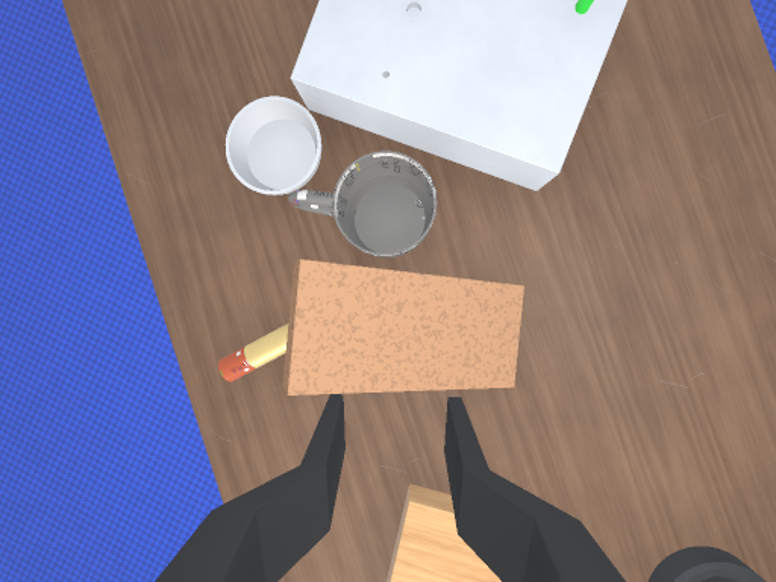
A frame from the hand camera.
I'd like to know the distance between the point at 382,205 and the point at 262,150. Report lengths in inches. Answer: 4.4 inches
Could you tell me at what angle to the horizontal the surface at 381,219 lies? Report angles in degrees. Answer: 0°
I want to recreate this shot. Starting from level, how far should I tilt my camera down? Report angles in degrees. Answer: 86°
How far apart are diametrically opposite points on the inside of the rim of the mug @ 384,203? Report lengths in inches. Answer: 2.7 inches
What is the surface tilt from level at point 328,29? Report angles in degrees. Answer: 0°
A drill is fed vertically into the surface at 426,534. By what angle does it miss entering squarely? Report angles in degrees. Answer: 0°
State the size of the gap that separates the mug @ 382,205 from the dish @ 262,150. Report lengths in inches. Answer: 0.3 inches
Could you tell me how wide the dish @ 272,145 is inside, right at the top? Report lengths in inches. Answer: 2.8 inches
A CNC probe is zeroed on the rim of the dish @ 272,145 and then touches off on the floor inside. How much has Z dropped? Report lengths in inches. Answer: 0.8 inches
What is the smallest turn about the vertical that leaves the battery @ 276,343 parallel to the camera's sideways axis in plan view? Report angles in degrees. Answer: 28°
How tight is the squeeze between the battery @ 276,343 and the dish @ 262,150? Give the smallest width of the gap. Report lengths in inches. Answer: 4.1 inches
